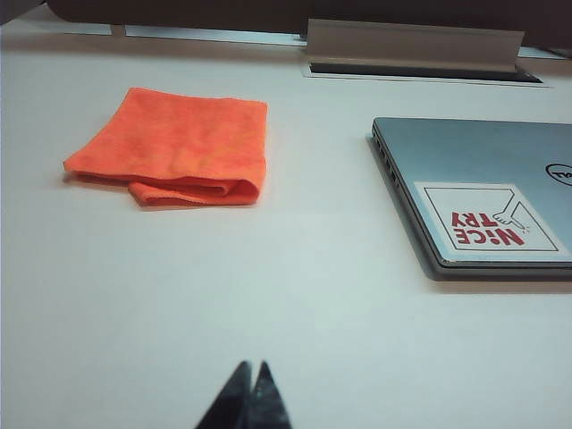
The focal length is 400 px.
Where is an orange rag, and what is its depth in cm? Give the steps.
Position in the image: (180, 152)
Endpoints: (88, 141), (265, 160)
Span in pixels = sqrt((265 - 88)^2 + (160 - 141)^2) = 178 px
True span ≈ 16.5 cm
Depth = focal length * true span / span in pixels = 400 * 16.5 / 178 = 37.1 cm
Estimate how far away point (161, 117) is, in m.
0.42
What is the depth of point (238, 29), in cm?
69.5
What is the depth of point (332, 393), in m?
0.22
